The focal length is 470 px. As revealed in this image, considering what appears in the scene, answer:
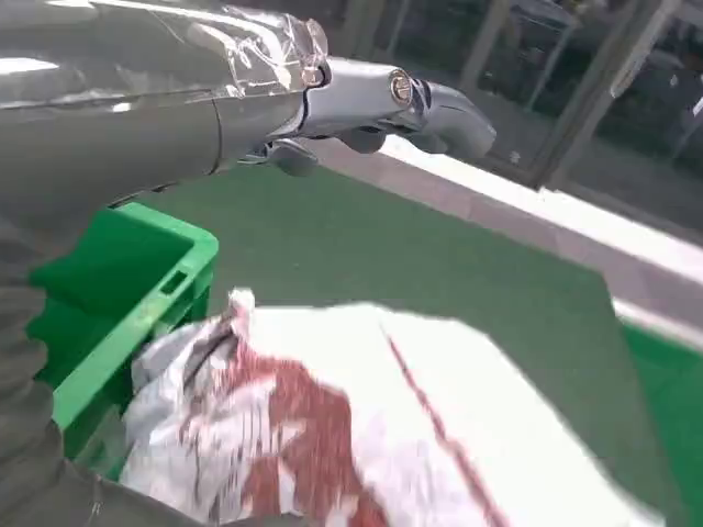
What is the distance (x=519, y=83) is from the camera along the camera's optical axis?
2341 mm

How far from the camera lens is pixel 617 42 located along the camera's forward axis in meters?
2.119

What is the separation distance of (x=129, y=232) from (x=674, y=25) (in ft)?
8.347

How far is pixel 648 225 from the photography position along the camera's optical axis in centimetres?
251.5

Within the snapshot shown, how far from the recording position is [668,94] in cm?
218.3

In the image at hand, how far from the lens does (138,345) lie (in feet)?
0.850

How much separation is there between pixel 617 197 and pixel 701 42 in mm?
792

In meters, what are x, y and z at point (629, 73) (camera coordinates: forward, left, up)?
(2.152, -1.311, 0.898)

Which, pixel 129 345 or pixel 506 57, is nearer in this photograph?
pixel 129 345

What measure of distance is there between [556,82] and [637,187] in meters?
0.726

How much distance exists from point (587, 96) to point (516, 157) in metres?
0.446

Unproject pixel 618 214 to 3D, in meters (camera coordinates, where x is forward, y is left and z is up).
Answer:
(2.530, -1.475, 0.270)

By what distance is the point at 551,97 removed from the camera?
232.9cm

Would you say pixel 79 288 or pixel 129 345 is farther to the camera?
pixel 79 288

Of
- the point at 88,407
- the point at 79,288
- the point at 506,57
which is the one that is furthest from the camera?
the point at 506,57

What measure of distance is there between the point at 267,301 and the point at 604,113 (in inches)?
94.90

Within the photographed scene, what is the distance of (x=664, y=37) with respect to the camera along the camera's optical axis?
205.9 centimetres

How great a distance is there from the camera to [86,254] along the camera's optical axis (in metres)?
0.357

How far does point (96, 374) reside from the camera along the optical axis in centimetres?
23.4

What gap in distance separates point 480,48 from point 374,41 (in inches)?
21.29

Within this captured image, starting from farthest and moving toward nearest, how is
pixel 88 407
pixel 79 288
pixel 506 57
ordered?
pixel 506 57 > pixel 79 288 > pixel 88 407

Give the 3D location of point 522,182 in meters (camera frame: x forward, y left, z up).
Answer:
(2.592, -0.954, 0.451)
